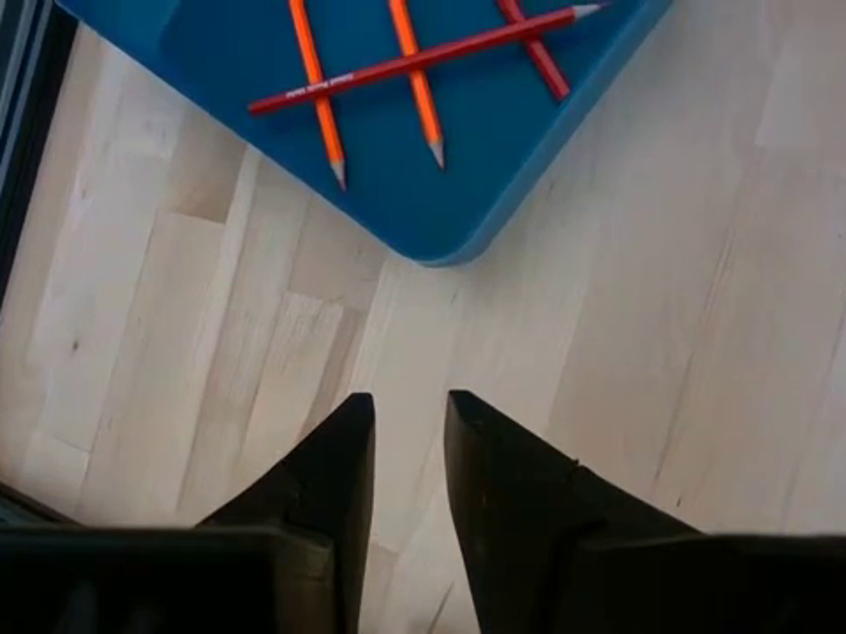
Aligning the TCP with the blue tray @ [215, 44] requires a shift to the left.
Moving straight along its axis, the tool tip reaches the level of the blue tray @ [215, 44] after twenty-six centimetres.
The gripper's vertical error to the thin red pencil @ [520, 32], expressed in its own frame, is nine centimetres up.
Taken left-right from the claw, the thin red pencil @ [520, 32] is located six centimetres to the right.
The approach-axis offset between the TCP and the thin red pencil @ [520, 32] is nineteen centimetres.
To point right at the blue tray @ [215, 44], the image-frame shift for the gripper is up.
